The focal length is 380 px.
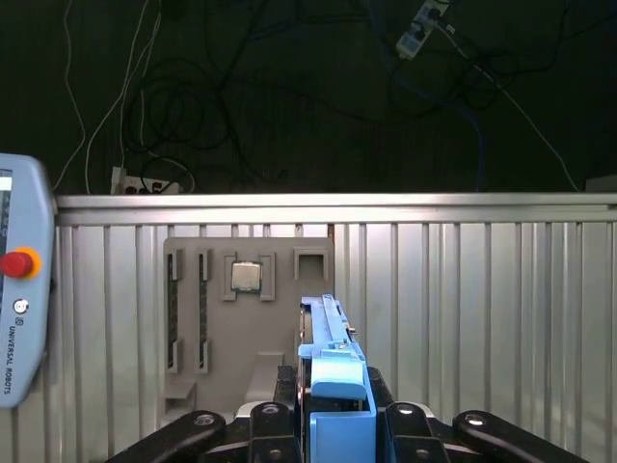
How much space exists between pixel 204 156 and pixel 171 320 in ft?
3.10

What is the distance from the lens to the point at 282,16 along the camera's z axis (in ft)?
4.25

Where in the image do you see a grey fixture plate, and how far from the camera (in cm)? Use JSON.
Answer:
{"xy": [247, 327], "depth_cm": 46.6}

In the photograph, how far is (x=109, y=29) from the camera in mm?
1293

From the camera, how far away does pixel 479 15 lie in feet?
4.29

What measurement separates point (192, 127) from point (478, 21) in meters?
1.05

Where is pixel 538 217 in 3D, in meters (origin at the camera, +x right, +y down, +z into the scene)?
(0.293, -0.024, 0.481)

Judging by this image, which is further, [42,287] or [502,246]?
[502,246]

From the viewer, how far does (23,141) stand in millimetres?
1296

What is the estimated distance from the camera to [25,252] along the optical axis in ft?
1.42

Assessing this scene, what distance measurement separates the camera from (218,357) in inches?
18.36

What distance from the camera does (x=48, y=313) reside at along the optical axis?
0.47m

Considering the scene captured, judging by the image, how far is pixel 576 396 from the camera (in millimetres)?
485

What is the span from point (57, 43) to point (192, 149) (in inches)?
23.26

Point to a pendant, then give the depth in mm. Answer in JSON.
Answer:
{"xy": [19, 288], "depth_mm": 434}

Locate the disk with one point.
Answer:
(331, 363)

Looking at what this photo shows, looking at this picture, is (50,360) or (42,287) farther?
(50,360)

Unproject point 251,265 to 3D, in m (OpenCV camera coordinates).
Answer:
(-0.068, 0.035, 0.454)

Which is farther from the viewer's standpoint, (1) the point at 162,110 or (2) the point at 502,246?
(1) the point at 162,110

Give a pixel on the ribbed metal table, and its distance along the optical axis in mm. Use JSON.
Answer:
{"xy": [463, 288], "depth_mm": 480}

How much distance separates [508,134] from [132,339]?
1344mm
